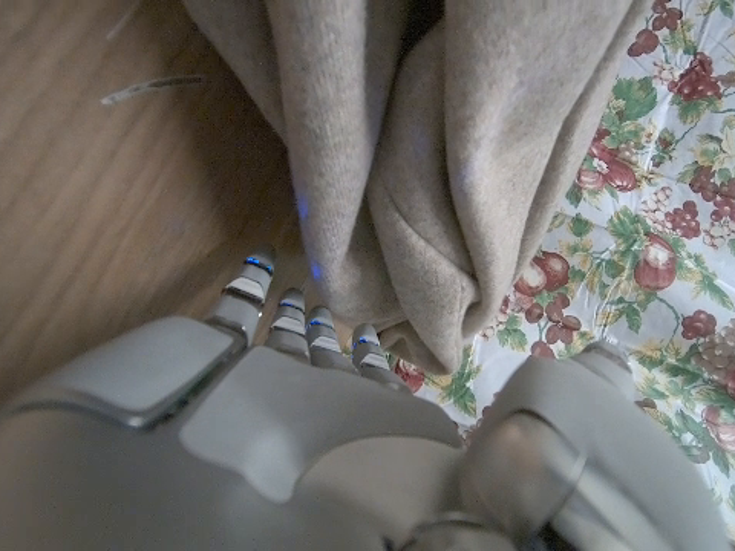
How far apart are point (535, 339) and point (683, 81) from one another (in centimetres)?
51.4

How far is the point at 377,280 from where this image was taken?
202 millimetres

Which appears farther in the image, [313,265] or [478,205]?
[313,265]

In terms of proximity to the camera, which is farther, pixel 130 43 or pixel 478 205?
pixel 478 205

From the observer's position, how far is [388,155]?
14.8 centimetres

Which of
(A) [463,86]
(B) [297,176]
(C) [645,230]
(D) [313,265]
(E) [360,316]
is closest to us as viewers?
(A) [463,86]

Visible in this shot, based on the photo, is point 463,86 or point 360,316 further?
point 360,316

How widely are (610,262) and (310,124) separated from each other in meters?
0.567

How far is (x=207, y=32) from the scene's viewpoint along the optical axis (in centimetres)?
12.8

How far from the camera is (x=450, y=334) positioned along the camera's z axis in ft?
0.663

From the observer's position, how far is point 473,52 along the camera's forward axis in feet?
0.327

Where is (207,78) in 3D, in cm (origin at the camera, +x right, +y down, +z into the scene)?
(-6.2, -7.2, 14.2)

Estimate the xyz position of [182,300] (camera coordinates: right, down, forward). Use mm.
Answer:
(-95, 12, 187)

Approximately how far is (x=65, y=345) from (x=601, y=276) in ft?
2.029

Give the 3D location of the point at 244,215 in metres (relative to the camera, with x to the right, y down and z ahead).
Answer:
(-0.068, -0.031, 0.198)

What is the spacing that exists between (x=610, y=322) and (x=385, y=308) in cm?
48.8

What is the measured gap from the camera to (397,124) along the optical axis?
0.457 ft

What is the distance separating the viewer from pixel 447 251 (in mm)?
173

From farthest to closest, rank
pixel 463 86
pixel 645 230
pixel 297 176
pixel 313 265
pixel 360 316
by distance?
pixel 645 230
pixel 360 316
pixel 313 265
pixel 297 176
pixel 463 86

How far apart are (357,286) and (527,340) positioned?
1.450 ft

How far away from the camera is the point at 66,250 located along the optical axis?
126 mm

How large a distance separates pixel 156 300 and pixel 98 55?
0.316 ft

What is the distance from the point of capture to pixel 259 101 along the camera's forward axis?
14.6 centimetres
